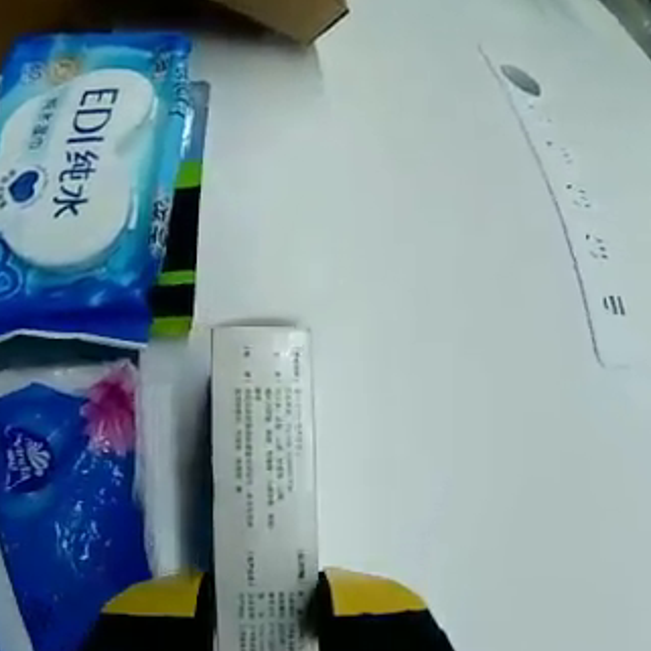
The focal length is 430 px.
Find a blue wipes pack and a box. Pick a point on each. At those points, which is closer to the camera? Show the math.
Blue wipes pack: pixel (47, 242), depth ≈ 14.3 cm
Box: pixel (264, 412), depth ≈ 11.7 cm
Comparison: 11.7 < 14.3
Closer: box
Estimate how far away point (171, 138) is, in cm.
15.5
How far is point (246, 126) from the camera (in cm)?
20.1
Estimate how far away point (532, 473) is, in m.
0.182
